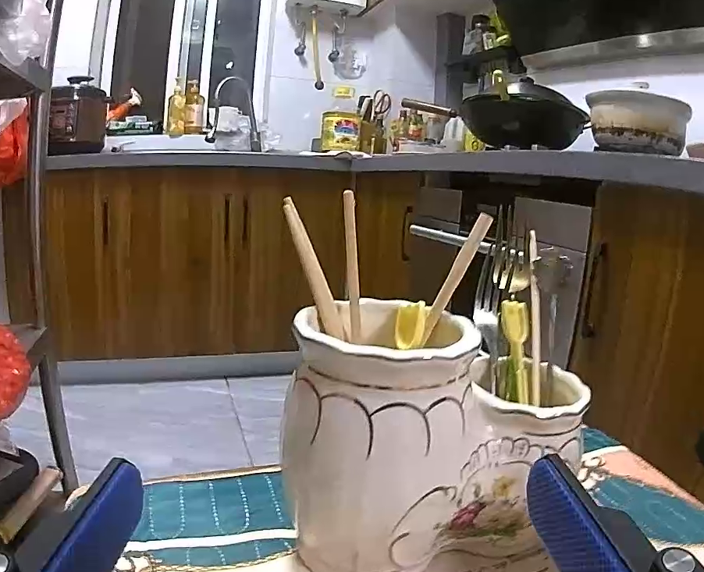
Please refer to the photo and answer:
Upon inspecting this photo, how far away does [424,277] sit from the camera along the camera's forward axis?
1199 millimetres

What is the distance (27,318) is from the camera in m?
1.331

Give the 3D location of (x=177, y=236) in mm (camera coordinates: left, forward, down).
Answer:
(553, 1462, -167)

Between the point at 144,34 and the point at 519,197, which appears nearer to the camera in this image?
the point at 519,197

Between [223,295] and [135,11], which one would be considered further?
[135,11]

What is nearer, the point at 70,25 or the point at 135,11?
the point at 70,25

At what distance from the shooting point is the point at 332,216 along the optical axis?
1.631 m

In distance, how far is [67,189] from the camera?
4.260 feet

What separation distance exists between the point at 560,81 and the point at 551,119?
0.444m

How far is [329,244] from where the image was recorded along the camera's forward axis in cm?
165.0

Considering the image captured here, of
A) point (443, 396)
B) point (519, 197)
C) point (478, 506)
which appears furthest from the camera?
point (519, 197)

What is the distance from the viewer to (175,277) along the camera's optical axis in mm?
1487

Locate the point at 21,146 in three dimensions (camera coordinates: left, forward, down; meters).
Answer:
(0.877, 1.034, -0.401)

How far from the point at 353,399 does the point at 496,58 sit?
1743 mm

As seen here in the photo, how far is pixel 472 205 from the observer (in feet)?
3.272

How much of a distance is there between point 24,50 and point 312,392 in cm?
54.7

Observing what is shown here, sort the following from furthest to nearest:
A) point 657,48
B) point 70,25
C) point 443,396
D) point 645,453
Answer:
point 70,25 > point 657,48 > point 645,453 > point 443,396

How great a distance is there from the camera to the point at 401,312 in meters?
0.243

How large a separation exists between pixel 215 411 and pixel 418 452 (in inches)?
52.29

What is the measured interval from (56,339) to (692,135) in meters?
1.988

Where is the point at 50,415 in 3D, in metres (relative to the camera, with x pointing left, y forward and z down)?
(0.536, 0.711, 0.220)

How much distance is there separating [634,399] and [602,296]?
0.165m

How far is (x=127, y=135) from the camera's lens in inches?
71.64
